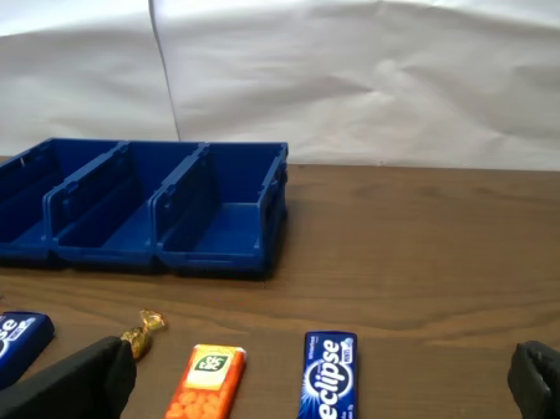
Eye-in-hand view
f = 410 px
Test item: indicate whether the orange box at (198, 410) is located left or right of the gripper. Left
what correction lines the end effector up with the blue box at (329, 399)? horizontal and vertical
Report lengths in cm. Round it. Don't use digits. Zero centimetres right / fourteen centimetres down
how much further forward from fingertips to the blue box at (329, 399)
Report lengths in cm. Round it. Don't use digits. Nine centimetres
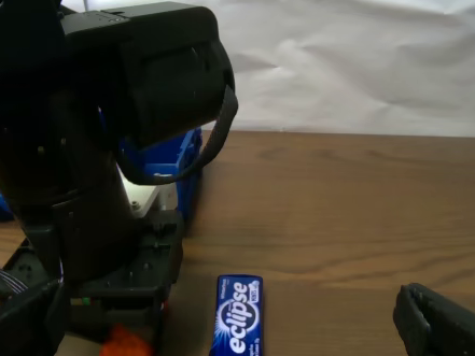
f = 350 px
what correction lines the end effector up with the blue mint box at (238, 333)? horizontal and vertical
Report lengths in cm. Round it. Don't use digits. Zero centimetres right / fourteen centimetres down
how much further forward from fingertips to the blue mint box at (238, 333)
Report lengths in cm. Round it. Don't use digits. Nine centimetres
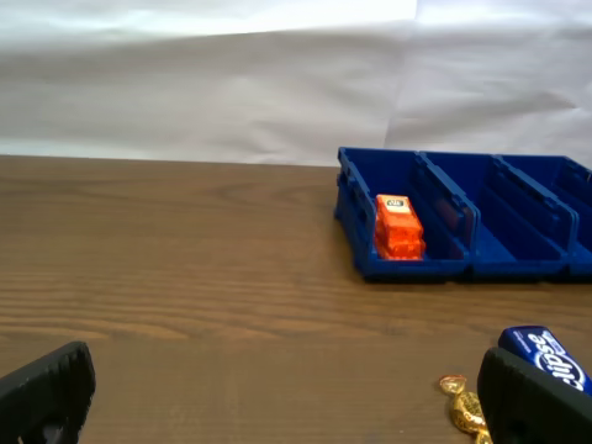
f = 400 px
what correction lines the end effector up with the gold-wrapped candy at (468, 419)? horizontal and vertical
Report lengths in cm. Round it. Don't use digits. Twelve centimetres right / sixteen centimetres down
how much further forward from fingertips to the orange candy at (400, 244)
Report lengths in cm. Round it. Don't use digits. Twenty-nine centimetres
